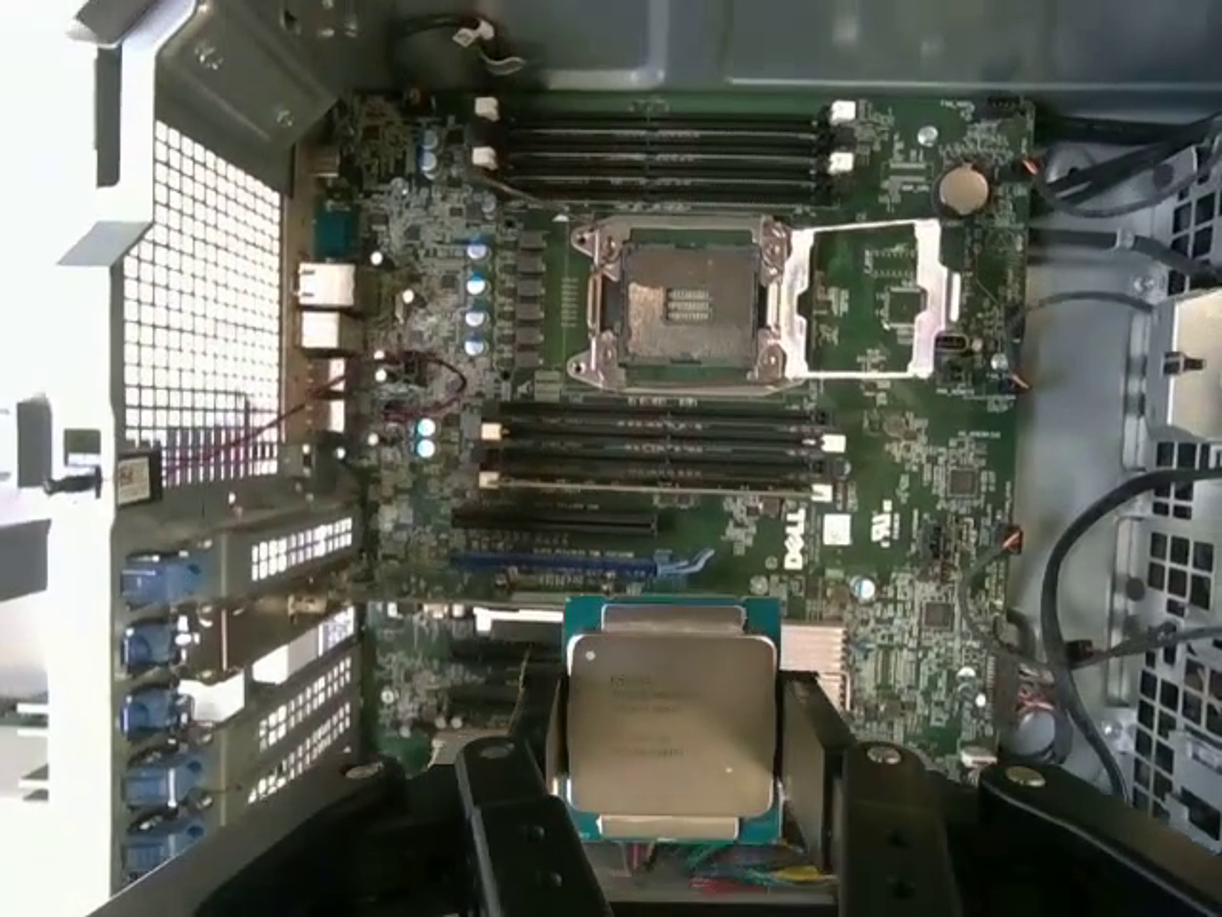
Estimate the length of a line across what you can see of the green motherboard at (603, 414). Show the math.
Real size: about 28.3 cm
Endpoints: (368, 402), (1014, 435)
Size in pixels = sqrt((1014 - 368)^2 + (435 - 402)^2) = 647 px
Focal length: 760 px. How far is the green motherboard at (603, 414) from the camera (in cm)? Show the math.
Distance from the camera = focal length * real size / size in pixels = 760 * 28.3 / 647 = 33.2 cm
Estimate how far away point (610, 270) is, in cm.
32.7
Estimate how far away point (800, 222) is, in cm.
32.4
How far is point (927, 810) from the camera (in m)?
0.093
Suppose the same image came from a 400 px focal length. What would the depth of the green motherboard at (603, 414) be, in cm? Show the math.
Distance from the camera = focal length * real size / size in pixels = 400 * 28.3 / 647 = 17.5 cm
